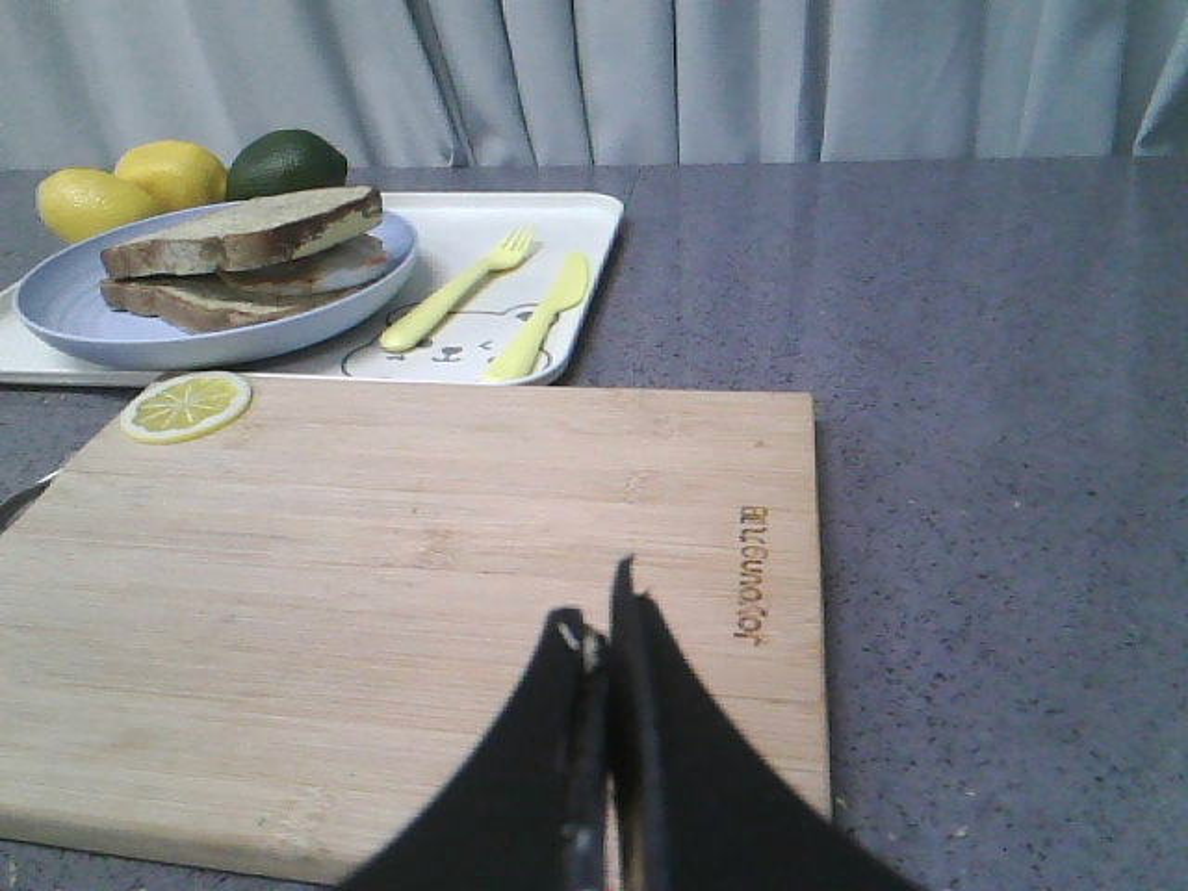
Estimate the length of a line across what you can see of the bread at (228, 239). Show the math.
Actual span: about 16.5 cm
Edge pixels: (107, 267), (382, 204)
Span in the image = sqrt((382 - 107)^2 + (267 - 204)^2) = 282 px
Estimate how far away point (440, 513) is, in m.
0.361
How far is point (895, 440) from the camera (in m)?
0.408
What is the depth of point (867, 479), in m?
0.385
